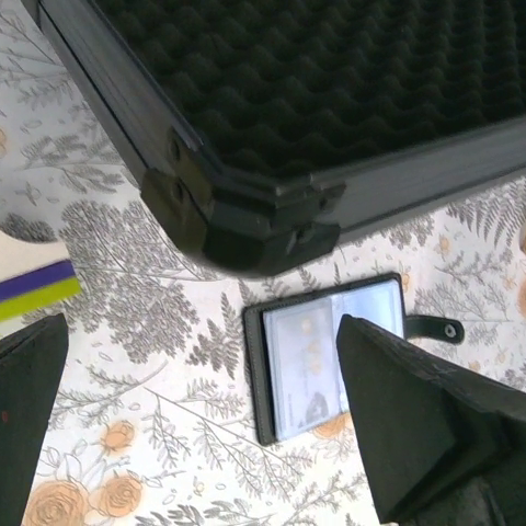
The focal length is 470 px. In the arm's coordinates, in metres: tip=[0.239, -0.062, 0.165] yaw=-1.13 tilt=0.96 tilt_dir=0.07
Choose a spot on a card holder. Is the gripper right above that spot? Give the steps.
Card holder: at (443, 329)
Where the gripper would land: (90, 298)
Error right in the image ≈ 0.296 m
Error up in the image ≈ -0.033 m
Image right, in the arm's axes = (cos(yaw), sin(yaw)) = (cos(-1.13), sin(-1.13)) = (0.427, -0.904)
Image up, in the arm's axes = (-sin(yaw), cos(yaw)) = (0.904, 0.427)
Move = error right × image right + error up × image up = 0.296 × (0.427, -0.904) + (-0.033) × (0.904, 0.427) = (0.097, -0.282) m
Goal = tip + move = (0.239, -0.062) + (0.097, -0.282) = (0.336, -0.344) m
Length of the move = √(0.097² + (-0.282)²) = 0.298 m
Lined up (within 0.02 m)? 0.298 ≥ 0.02, so no
